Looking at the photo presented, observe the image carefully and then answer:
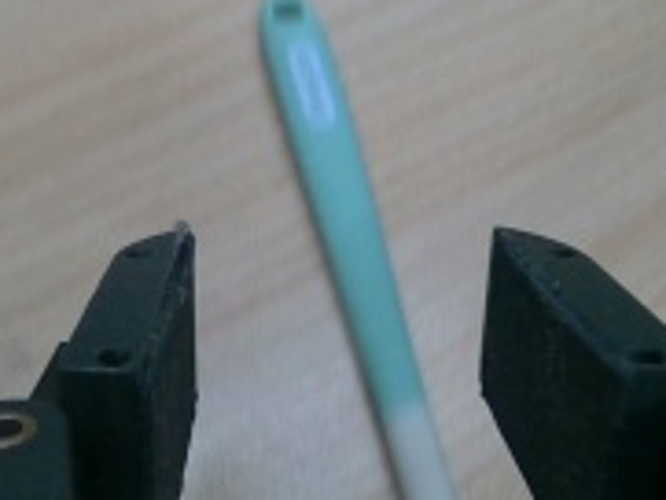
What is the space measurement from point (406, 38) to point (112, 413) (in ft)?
0.491

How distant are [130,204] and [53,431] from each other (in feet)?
0.355

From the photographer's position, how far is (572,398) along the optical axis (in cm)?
8.1

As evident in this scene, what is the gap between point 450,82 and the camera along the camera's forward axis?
0.194m

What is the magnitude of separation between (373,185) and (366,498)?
68 millimetres

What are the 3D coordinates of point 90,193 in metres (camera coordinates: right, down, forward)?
(-0.053, -0.013, 0.171)

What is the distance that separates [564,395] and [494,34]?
0.456 feet

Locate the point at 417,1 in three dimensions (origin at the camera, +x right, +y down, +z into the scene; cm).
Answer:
(2.1, -6.3, 20.7)

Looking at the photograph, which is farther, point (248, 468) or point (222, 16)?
point (222, 16)

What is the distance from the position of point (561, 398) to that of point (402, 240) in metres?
0.090

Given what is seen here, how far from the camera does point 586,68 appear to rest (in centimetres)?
19.9

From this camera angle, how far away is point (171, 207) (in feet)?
0.560

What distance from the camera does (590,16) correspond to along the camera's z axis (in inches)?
8.21

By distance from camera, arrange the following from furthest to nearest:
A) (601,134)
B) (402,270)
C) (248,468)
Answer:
(601,134) > (402,270) > (248,468)

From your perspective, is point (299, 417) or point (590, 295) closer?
point (590, 295)

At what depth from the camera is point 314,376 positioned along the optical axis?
0.155 m

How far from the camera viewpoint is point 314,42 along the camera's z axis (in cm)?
18.7

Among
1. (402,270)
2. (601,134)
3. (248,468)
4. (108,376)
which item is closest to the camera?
(108,376)

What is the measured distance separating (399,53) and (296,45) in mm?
27

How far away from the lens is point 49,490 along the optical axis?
5.9 centimetres

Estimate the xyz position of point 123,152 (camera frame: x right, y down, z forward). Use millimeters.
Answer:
(-48, -22, 177)

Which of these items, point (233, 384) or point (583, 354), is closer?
point (583, 354)

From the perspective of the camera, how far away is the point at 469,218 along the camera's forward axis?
0.175 meters
